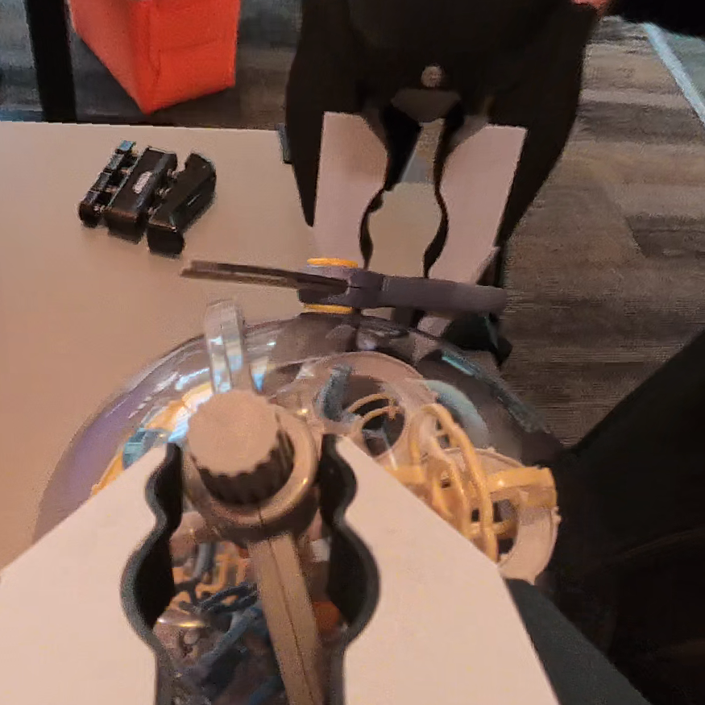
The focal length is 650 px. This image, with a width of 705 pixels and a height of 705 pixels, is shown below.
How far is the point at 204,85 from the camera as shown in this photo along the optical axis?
1920mm

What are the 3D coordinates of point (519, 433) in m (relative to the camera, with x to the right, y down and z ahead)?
(0.044, 0.024, 0.187)

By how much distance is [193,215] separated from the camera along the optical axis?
0.49 m

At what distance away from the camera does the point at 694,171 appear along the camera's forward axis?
7.452ft

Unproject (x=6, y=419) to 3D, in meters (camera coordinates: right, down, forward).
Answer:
(-0.203, 0.038, 0.354)

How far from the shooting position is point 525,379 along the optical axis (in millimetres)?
1561

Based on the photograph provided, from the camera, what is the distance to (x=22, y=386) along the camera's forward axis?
0.37 metres

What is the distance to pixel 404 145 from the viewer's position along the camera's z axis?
0.28m

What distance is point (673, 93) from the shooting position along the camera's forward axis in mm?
2535

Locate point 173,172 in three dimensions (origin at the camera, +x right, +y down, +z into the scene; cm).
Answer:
(-13.6, -12.4, 50.6)

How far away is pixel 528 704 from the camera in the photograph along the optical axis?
2.79 inches

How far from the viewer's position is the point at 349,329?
0.20 metres

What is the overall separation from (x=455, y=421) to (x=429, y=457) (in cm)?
2.2
